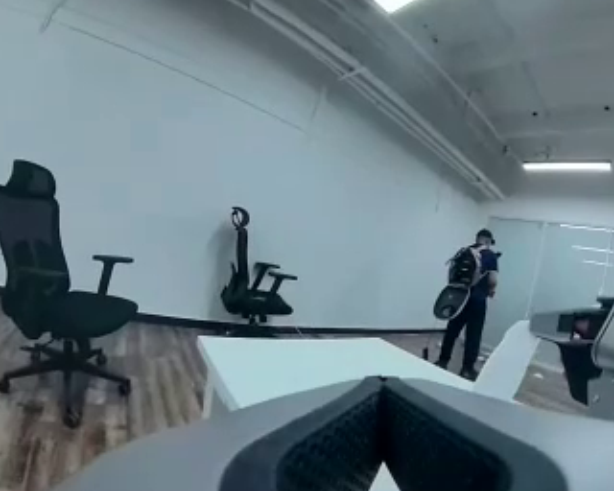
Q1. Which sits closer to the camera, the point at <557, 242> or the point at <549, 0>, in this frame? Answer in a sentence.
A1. The point at <549, 0> is closer to the camera.

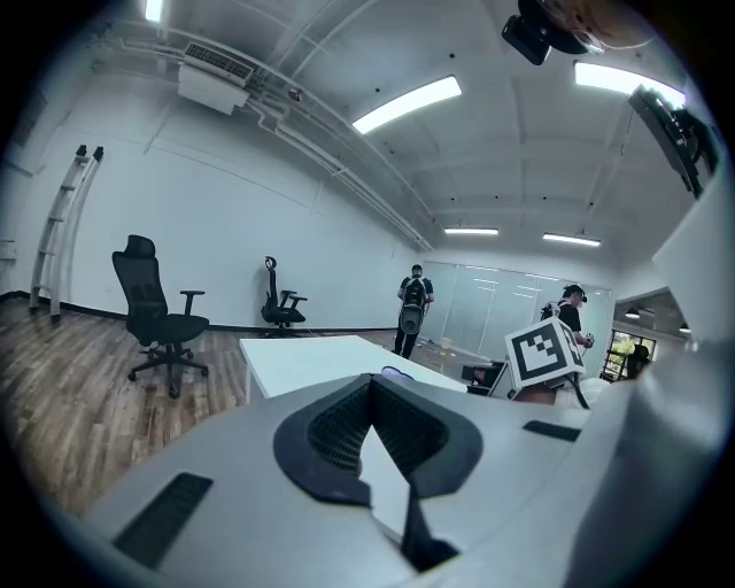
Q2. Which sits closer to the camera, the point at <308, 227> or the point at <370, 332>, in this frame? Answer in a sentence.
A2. The point at <308, 227> is closer to the camera.

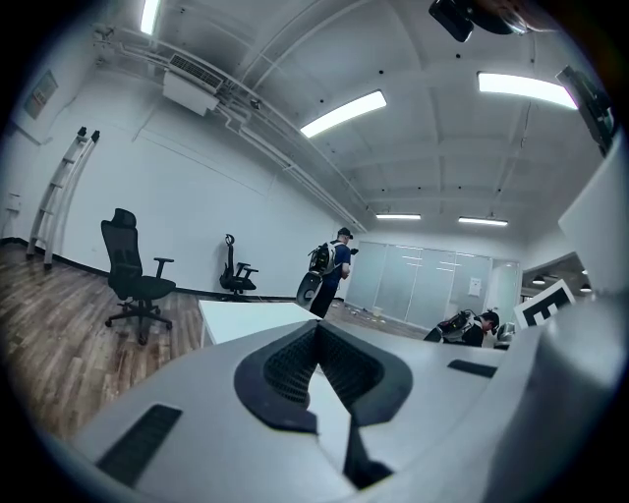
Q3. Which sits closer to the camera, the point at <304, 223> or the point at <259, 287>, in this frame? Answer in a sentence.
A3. The point at <259, 287> is closer to the camera.

